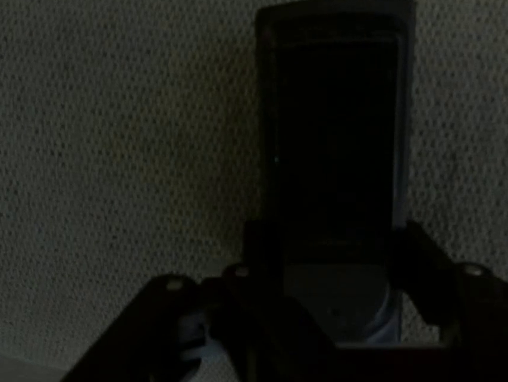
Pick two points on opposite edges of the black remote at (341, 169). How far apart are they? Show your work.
Physical span ≈ 5.0 cm
Endpoints: (262, 166), (407, 172)
Apparent span = sqrt((407 - 262)^2 + (172 - 166)^2) = 145 px
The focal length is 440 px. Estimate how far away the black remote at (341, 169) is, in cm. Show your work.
Depth = focal length * physical span / apparent span = 440 * 5.0 / 145 = 15.2 cm
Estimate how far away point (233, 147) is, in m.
0.168
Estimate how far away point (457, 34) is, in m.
0.162
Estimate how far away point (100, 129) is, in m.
0.172
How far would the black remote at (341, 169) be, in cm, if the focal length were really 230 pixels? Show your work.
Depth = focal length * physical span / apparent span = 230 * 5.0 / 145 = 7.9 cm
